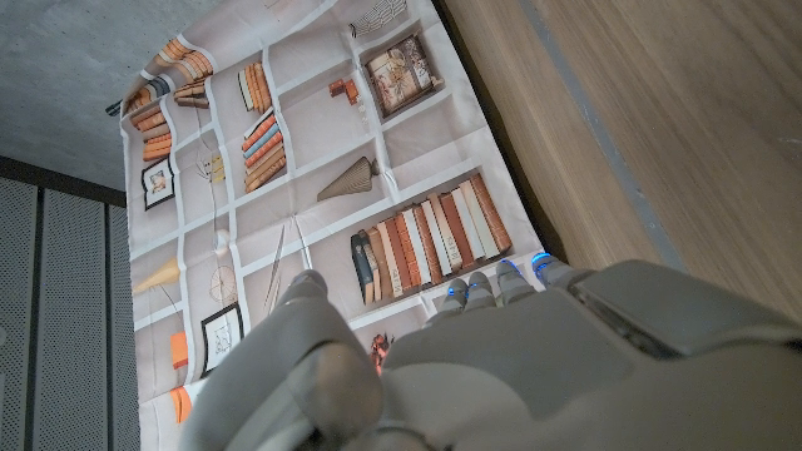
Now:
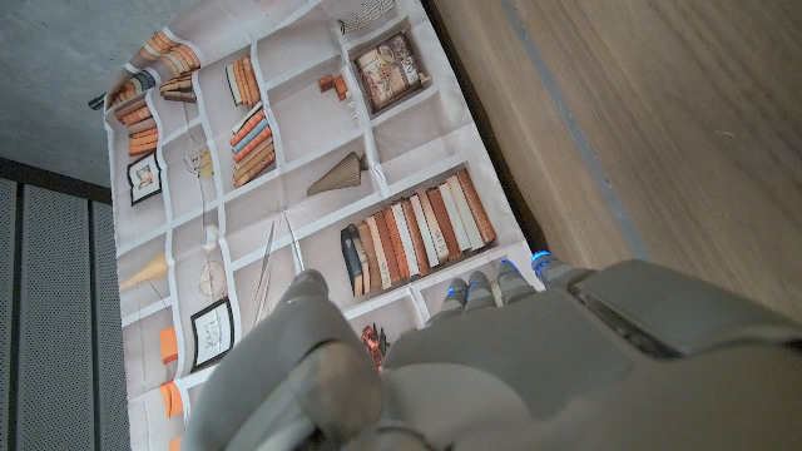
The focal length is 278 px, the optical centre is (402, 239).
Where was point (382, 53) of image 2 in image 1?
[394, 56]
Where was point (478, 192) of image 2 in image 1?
[492, 197]
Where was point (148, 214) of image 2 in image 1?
[161, 219]
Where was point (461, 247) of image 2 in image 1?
[475, 255]
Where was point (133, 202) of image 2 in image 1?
[146, 207]
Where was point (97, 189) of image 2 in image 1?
[113, 193]
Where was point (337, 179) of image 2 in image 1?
[348, 184]
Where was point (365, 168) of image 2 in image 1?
[376, 173]
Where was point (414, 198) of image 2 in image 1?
[426, 204]
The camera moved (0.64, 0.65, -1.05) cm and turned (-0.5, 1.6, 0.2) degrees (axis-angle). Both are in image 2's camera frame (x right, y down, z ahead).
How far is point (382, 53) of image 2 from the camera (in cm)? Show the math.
Match in image 1: (394, 56)
Lens distortion: small, but non-square pixels can throw off triangulation
Depth ≈ 57.4 cm
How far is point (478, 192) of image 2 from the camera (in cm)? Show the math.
Match in image 1: (492, 197)
Lens distortion: small
Corrected for the turn = (492, 197) rotated by (0.5, -1.6, -0.2) degrees = (483, 195)
Shift in x = 483 - 478 = 5 px, too small to triangulate
Depth ≈ 46.0 cm
